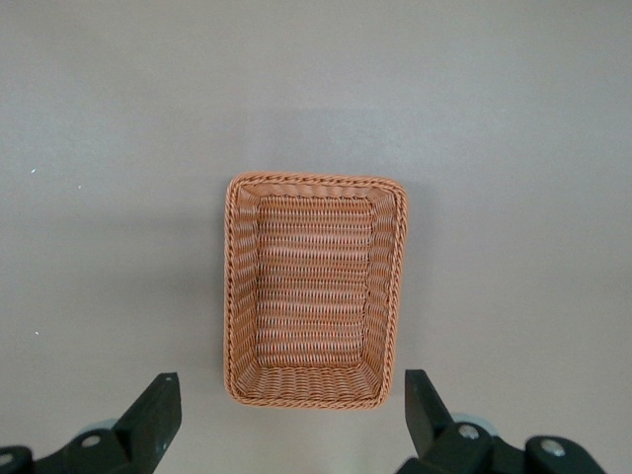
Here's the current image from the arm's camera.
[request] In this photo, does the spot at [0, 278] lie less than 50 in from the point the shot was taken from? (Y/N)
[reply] Y
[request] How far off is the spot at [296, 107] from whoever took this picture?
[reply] 55 cm
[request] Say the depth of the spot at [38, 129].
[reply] 55 cm
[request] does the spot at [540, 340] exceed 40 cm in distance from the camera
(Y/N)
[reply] Y
